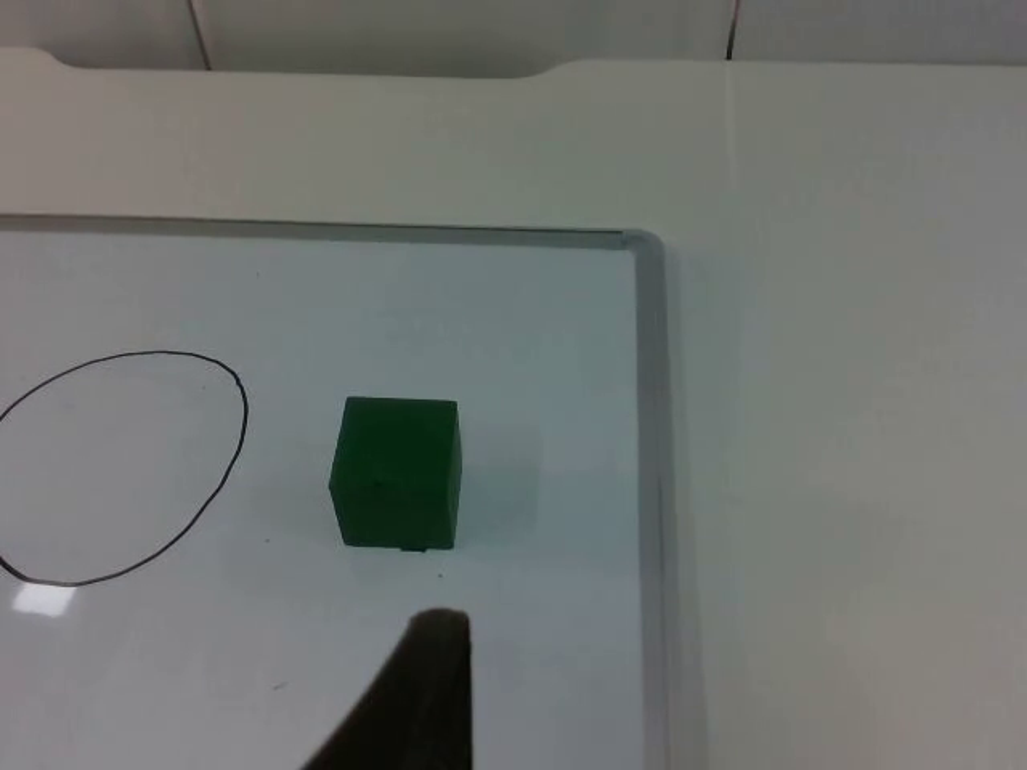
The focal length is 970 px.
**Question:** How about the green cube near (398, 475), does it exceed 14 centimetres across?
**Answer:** nope

